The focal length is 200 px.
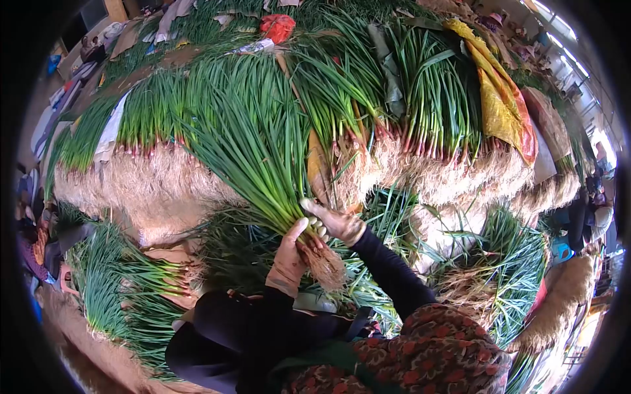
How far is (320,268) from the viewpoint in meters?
0.358

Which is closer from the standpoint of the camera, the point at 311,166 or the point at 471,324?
the point at 471,324

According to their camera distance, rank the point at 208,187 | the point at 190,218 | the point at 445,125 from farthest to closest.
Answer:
the point at 190,218, the point at 208,187, the point at 445,125

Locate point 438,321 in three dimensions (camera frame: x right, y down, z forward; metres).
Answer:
(0.155, 0.166, 0.200)

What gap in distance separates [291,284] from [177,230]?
685 mm

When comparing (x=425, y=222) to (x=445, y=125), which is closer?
(x=445, y=125)

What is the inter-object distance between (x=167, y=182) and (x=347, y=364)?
26.53 inches

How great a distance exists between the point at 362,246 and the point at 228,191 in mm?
386

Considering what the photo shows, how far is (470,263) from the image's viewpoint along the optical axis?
1.910ft

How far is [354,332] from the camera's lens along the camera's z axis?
0.380m

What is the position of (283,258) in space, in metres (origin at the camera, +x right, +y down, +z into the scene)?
(-0.075, 0.115, 0.367)

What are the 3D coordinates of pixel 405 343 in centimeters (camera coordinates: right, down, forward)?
(10.3, 18.1, 18.7)

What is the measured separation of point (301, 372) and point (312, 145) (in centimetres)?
56.6

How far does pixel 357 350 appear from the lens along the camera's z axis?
23.4 centimetres

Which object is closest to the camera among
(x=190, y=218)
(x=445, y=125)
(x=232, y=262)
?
(x=445, y=125)

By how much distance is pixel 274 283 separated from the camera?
35.0 centimetres

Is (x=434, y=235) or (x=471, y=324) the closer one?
(x=471, y=324)

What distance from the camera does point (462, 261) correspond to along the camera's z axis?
61.1 cm

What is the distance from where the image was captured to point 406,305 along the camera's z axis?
0.339 meters

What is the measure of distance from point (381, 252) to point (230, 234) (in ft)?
1.639

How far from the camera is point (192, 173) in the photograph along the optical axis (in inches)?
19.51

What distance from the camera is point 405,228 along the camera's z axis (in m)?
0.682

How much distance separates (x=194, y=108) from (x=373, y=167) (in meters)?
0.581
